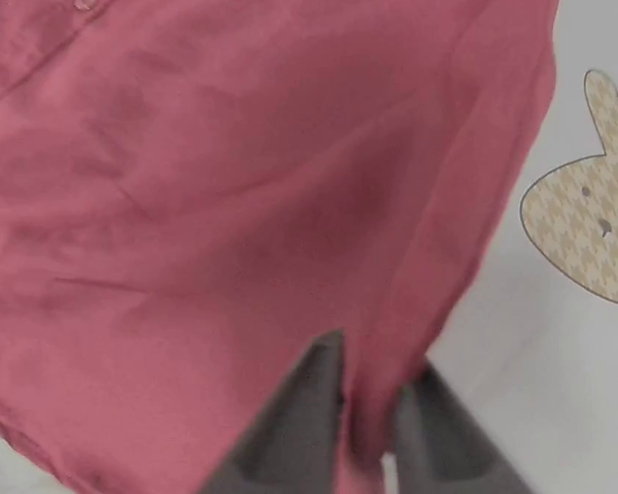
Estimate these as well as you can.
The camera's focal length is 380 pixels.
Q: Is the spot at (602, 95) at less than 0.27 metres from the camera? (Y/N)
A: Y
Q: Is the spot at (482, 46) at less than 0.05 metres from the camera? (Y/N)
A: N
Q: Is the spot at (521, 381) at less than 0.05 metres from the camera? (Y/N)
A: N
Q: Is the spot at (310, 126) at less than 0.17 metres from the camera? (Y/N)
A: Y
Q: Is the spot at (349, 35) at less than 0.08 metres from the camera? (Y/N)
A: N
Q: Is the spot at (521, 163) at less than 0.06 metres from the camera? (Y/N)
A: N
